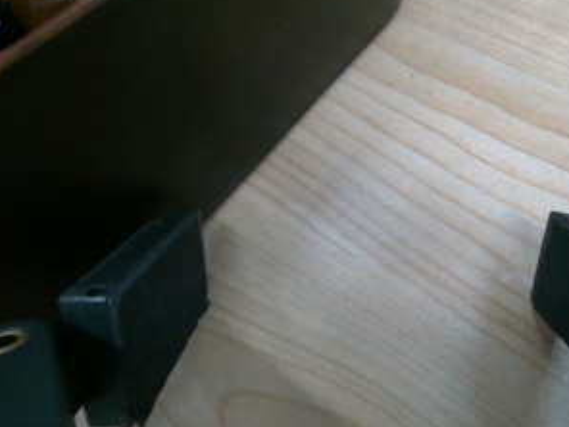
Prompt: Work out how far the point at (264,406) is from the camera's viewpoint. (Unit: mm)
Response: Depth: 91 millimeters.

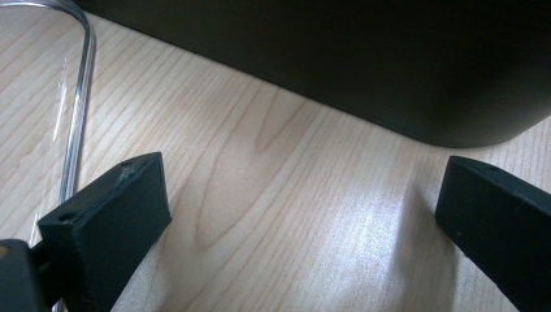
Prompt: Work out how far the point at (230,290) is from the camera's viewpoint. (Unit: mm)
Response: Depth: 85 millimeters.

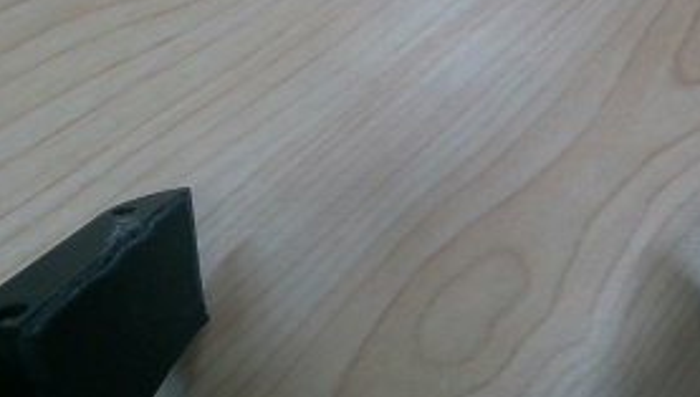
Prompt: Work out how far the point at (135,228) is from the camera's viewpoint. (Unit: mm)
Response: Depth: 75 millimeters.

